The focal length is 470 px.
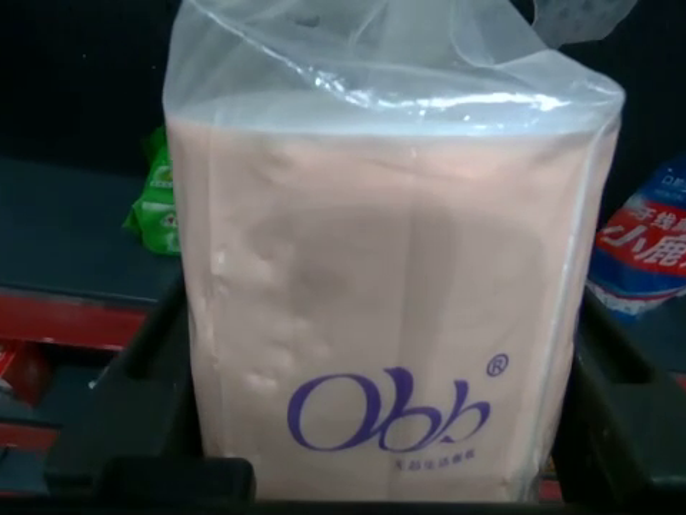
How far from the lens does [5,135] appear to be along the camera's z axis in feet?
1.390

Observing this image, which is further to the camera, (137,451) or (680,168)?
(680,168)

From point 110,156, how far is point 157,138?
0.063m

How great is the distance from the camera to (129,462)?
6.5cm

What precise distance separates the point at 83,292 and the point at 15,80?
194mm

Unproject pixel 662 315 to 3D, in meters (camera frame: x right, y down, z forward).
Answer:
(0.312, 0.057, 0.463)

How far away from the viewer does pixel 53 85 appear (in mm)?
386

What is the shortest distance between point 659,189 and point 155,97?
1.316 ft

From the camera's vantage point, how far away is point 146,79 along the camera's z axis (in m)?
0.380

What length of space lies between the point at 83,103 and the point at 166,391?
1.328 feet

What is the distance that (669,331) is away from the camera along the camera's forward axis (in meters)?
0.455

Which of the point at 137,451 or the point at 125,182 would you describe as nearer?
the point at 137,451

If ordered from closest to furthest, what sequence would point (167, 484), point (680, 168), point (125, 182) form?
point (167, 484), point (680, 168), point (125, 182)

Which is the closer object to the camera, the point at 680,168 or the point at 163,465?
the point at 163,465

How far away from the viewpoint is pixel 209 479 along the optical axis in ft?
0.212

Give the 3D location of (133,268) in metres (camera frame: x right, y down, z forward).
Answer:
(-0.178, 0.009, 0.389)

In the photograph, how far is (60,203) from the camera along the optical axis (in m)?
0.414

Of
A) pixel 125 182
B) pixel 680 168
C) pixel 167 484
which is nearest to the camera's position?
pixel 167 484

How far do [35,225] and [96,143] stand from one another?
9.2 cm

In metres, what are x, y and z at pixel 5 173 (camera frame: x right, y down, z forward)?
(-0.314, -0.078, 0.421)

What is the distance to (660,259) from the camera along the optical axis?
0.378 m

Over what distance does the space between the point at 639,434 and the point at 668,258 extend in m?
0.372

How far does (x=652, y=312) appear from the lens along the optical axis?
46.3 centimetres
